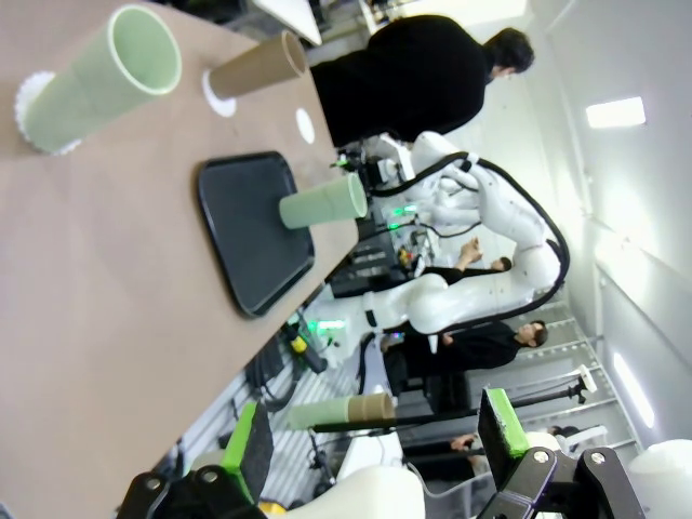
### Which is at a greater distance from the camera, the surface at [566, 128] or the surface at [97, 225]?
the surface at [566, 128]

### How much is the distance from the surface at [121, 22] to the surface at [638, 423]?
388 centimeters

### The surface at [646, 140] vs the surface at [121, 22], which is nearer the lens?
the surface at [121, 22]

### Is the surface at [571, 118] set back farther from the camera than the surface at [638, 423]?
yes

